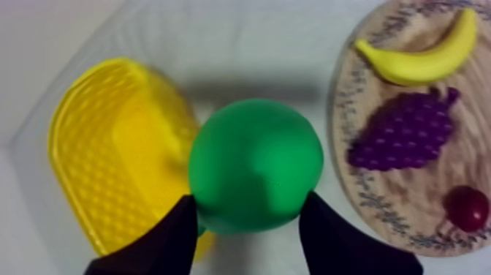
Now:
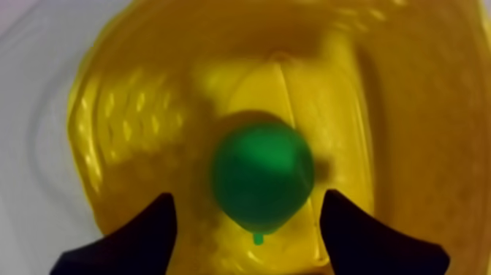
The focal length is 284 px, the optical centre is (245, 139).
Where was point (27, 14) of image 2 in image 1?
[30, 110]
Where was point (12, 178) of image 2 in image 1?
[41, 215]
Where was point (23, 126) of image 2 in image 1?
[42, 178]
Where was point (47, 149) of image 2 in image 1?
[58, 187]
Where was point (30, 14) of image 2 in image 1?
[32, 109]
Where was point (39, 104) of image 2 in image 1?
[49, 162]
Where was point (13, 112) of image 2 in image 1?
[34, 171]
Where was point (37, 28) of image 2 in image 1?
[38, 117]
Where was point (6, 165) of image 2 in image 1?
[36, 207]
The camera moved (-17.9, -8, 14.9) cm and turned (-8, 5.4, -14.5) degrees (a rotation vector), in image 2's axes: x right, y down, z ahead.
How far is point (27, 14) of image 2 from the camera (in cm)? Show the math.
In image 1: (30, 110)
Lens distortion: too large to triangulate
Depth by eye ≈ 25.1 cm
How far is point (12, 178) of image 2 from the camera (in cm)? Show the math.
In image 1: (41, 215)
Lens distortion: too large to triangulate
Depth by eye ≈ 31.0 cm
